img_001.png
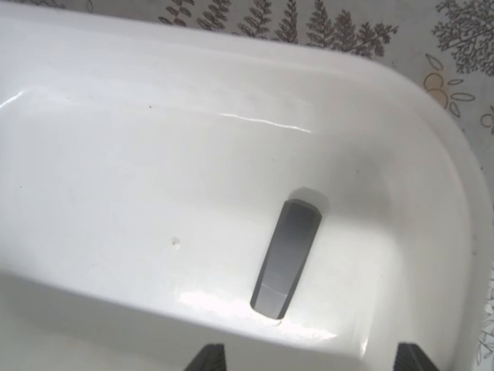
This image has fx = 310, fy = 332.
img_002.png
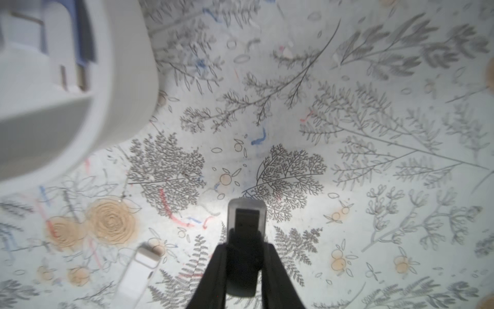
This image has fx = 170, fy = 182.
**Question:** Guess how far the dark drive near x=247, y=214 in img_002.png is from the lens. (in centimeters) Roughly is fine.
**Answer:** Roughly 9 cm from the viewpoint.

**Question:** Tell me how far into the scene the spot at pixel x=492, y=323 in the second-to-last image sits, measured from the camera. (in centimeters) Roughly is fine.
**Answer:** The spot at pixel x=492, y=323 in the second-to-last image sits about 13 cm away.

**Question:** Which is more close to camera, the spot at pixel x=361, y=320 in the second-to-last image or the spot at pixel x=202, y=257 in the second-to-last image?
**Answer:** The spot at pixel x=361, y=320 in the second-to-last image is the nearer one.

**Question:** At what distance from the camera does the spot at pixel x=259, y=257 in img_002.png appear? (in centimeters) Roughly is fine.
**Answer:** I'd say 9 cm.

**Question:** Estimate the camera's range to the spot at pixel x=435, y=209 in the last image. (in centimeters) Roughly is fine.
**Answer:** Depth: 14 cm.

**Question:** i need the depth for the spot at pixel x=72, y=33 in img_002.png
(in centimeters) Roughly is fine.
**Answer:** Approximately 10 cm.

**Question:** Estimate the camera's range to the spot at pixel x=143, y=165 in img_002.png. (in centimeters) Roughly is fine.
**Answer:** Maybe 13 cm.

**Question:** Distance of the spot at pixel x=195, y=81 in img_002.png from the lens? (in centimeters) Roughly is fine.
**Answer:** 12 cm or so.

